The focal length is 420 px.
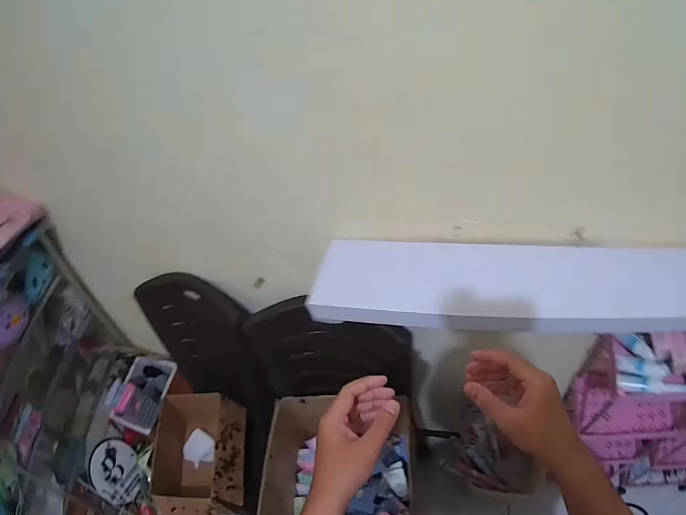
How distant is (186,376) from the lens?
134.9cm

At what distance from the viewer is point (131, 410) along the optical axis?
1.30 m

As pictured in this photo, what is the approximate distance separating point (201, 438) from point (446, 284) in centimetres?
91.4

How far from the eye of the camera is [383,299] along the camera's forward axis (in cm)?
66.0

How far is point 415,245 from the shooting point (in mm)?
705

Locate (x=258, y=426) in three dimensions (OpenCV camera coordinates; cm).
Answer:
(-28.3, 52.7, 120.8)

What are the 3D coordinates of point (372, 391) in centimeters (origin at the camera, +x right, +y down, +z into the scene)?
(3.0, 15.2, 45.4)

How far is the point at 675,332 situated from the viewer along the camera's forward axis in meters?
0.61

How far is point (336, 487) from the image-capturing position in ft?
1.25

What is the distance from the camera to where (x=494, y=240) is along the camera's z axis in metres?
0.67

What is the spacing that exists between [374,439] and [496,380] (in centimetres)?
15.6

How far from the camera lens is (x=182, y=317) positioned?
3.802 ft

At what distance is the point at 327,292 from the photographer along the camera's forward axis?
696 mm

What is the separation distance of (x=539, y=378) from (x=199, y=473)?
103.4 cm

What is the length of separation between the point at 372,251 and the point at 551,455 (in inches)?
18.17

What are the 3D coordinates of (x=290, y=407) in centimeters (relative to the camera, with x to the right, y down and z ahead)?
(-13.7, 35.8, 94.6)
